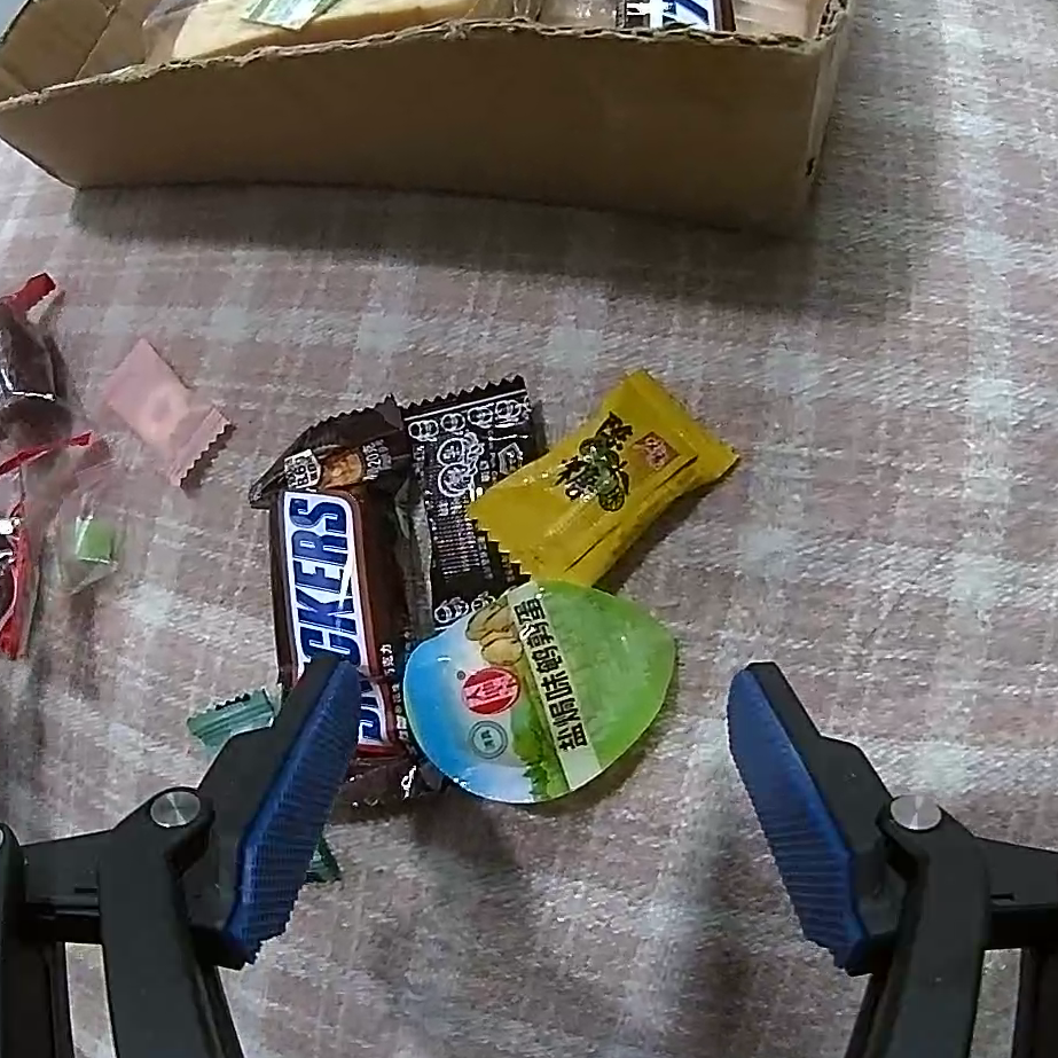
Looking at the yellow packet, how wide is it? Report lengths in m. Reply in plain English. Measured across, the yellow packet comes to 0.024 metres.
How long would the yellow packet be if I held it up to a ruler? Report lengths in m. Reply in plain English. The longest visible dimension of the yellow packet is 0.046 metres.
